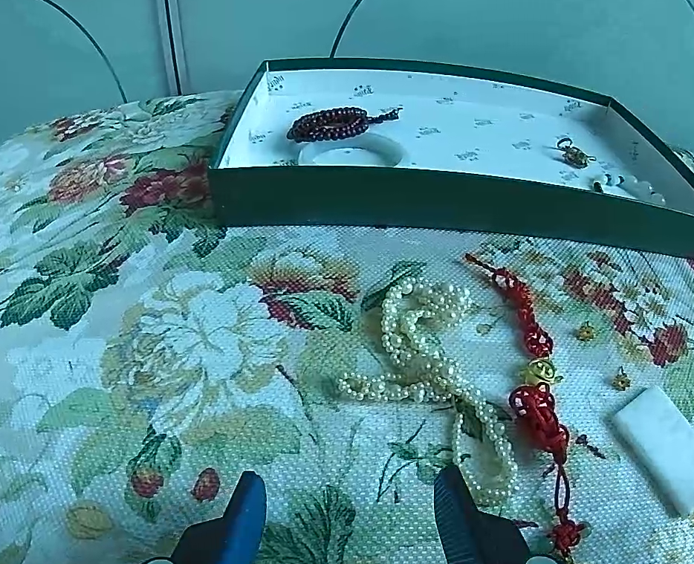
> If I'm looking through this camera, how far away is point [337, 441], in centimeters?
15.2 cm.
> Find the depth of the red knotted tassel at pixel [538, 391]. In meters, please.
0.156 m.
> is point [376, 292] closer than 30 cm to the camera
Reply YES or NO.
YES.
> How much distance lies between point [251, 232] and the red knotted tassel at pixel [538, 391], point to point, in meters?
0.162 m.
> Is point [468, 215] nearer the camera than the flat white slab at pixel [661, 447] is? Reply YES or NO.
NO.
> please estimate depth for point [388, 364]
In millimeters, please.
178 mm.
